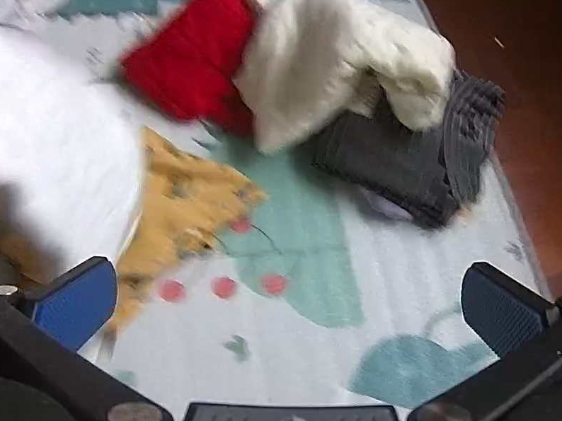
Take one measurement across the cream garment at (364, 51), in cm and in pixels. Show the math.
Actual size ≈ 24.8 cm
Endpoints: (238, 71), (444, 39)
Apparent size = √((444 - 238)² + (71 - 39)²) = 208 px
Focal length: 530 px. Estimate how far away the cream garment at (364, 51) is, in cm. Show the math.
Distance = focal length · actual size / apparent size = 530 · 24.8 / 208 = 63.2 cm
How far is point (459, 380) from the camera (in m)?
0.484
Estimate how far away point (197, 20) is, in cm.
65.7
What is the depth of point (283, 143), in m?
0.592
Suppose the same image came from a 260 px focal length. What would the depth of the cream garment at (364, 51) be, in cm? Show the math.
Distance = focal length · actual size / apparent size = 260 · 24.8 / 208 = 31.0 cm
